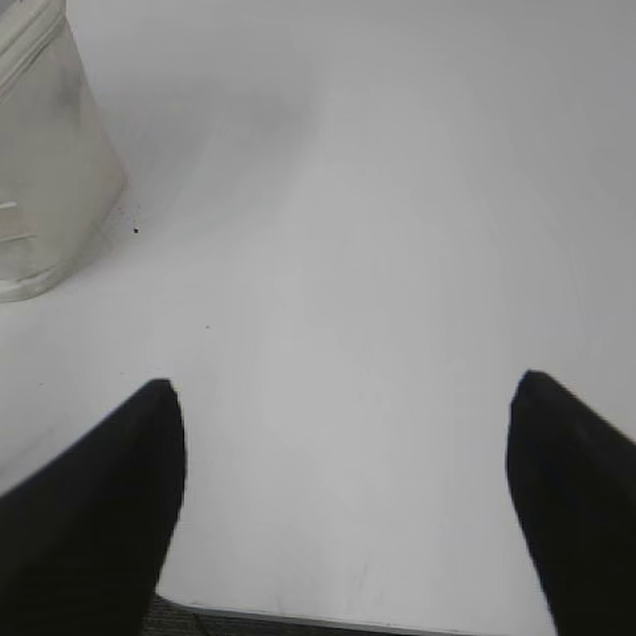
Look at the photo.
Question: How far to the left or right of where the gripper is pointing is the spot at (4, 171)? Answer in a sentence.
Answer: My estimate is 17.4 cm left.

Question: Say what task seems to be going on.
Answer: Unclear; possibly approaching a container

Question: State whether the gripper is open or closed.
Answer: Open

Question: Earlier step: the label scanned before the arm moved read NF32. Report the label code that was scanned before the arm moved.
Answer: The scanned label code was NF32.

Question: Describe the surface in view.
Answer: A plain white tabletop

